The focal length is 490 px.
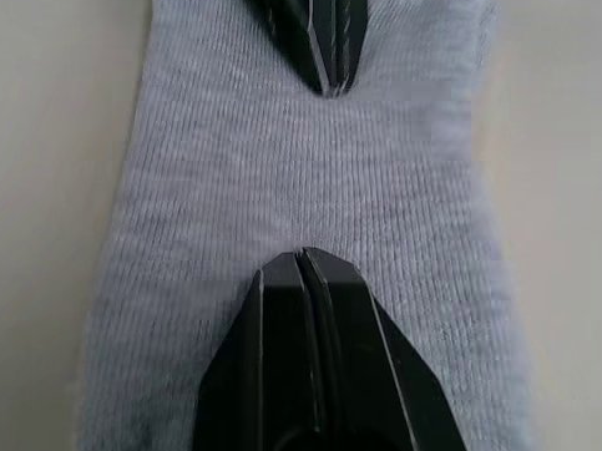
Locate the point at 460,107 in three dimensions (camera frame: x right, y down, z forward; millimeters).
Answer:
(37, -27, 114)

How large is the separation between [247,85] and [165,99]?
0.02 m

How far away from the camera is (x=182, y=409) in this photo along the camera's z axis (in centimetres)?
7.4

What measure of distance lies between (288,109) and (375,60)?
0.087ft

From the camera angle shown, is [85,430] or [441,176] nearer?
[85,430]

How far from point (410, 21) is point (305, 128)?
0.04 metres

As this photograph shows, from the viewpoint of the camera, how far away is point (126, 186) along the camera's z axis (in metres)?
0.10

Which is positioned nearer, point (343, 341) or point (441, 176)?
point (343, 341)

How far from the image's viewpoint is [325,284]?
0.239ft

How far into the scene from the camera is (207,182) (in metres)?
0.10

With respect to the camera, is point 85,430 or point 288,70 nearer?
point 85,430

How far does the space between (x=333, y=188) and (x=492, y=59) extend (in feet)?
0.19

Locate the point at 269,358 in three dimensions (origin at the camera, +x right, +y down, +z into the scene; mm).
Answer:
(-4, 17, 62)

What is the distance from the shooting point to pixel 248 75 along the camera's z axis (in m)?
0.11

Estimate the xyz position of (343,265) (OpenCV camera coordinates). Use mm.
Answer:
(7, 7, 80)

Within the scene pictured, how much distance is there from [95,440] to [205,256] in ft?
0.12

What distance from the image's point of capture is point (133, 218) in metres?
0.09

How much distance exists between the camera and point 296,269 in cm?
8.0

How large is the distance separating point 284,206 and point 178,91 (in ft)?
0.12

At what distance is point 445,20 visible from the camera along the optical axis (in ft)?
0.42

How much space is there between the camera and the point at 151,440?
0.07 metres
